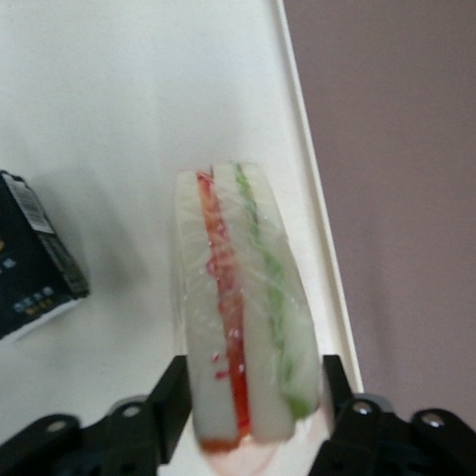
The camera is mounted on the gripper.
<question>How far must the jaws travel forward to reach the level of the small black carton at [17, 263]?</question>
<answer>2.3 centimeters.</answer>
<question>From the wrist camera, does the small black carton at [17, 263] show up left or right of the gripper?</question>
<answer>Left.</answer>
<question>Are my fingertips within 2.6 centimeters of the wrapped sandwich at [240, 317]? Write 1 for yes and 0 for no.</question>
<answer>0</answer>
